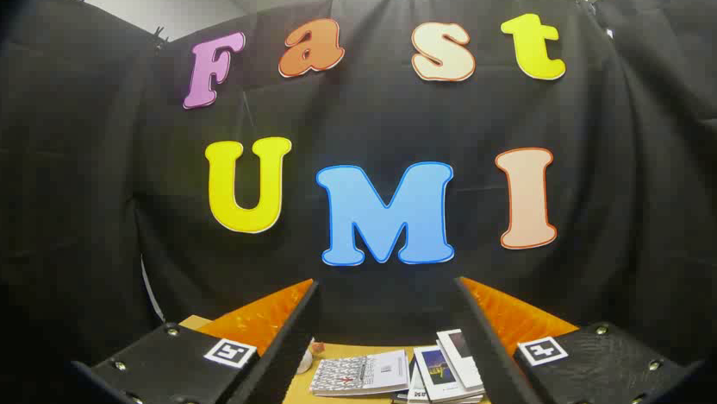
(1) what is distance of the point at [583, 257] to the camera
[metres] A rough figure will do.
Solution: roughly 0.64 m
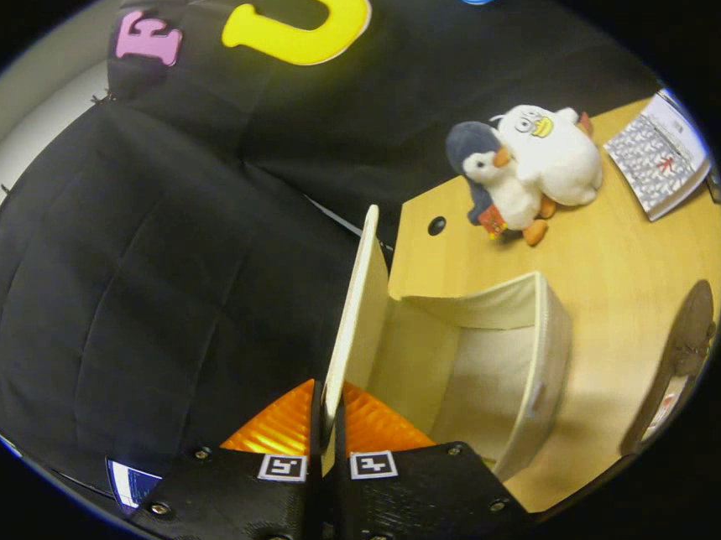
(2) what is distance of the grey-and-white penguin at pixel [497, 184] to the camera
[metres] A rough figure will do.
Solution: roughly 0.37 m
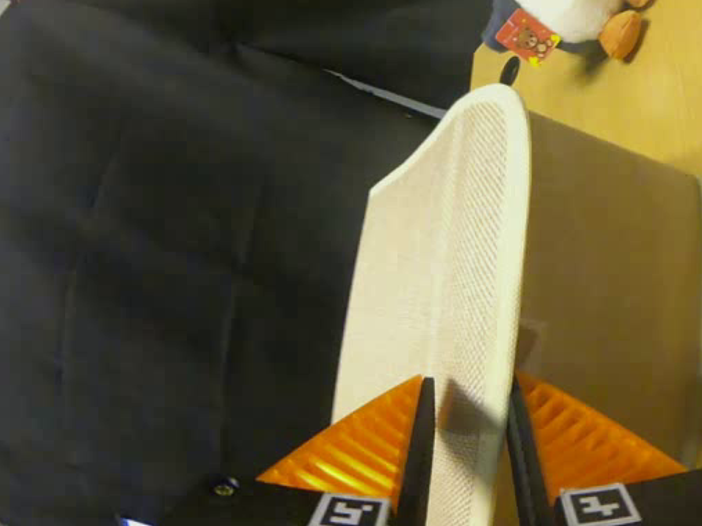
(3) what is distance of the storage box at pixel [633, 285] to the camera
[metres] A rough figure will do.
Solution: roughly 0.19 m
